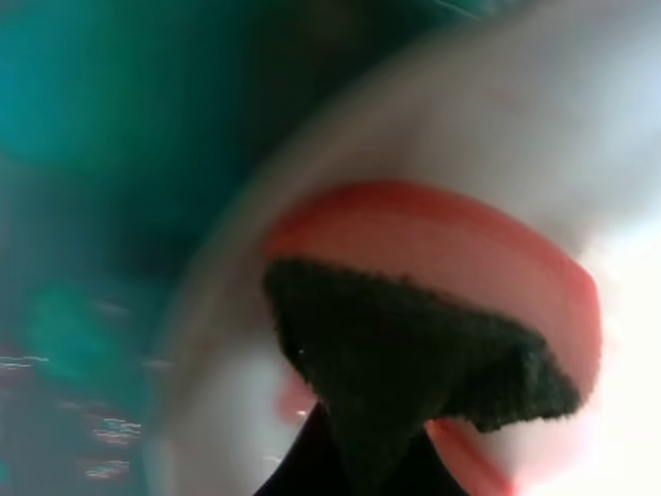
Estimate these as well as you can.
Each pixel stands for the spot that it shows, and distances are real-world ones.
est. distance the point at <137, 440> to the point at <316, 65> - 9.3 centimetres
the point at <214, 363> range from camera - 9.4 centimetres
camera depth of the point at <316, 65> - 6.6 centimetres
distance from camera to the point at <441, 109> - 6.7 centimetres
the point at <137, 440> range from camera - 10.7 centimetres
